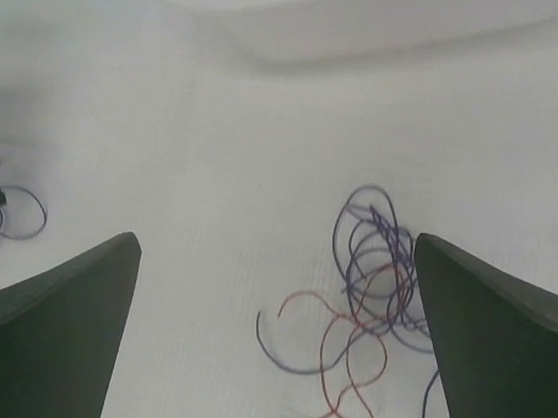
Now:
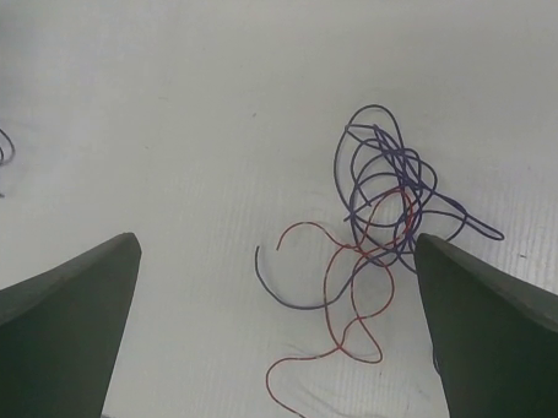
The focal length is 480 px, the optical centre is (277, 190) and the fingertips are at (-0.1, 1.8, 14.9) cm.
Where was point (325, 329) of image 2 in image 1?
[321, 394]
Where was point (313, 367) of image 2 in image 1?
out of view
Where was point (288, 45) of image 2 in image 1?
[294, 127]
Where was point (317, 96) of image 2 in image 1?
[318, 175]
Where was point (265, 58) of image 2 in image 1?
[272, 137]
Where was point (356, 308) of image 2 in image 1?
[351, 375]
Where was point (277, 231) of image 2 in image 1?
[278, 299]
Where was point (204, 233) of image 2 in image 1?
[208, 297]
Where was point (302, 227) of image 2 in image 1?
[301, 296]
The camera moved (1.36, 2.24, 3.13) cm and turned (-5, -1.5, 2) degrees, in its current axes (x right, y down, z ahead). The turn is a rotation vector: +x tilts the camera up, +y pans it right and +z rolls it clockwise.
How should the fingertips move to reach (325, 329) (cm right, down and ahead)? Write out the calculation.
Match in image 1: (321, 394)
Lens distortion: small, but the shift is too small to rely on once the turn is undone
Estimated depth ≈ 34.4 cm
Right of the camera = (x − centre x) × depth / focal length = (325 − 277) × 34.4 / 480 = 3.4 cm
Down from the camera = (y − centre y) × depth / focal length = (329 − 190) × 34.4 / 480 = 10.0 cm
Offset = (right, down, depth) − fingertips = (3.4, 10.0, 34.4) − (-0.1, 1.8, 14.9) = (3.5, 8.2, 19.5) cm
If I closed now, would that point be between the fingertips? no
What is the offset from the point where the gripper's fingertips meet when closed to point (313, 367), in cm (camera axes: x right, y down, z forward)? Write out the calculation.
Match in image 1: out of view, so can't triangulate
Estimated depth ≈ 34.4 cm
Right of the camera = (x − centre x) × depth / focal length = (313 − 277) × 34.4 / 480 = 2.6 cm
Down from the camera = (y − centre y) × depth / focal length = (367 − 190) × 34.4 / 480 = 12.7 cm
Offset = (right, down, depth) − fingertips = (2.6, 12.7, 34.4) − (-0.1, 1.8, 14.9) = (2.7, 10.9, 19.5) cm
If I closed now, would that point be between the fingertips? no
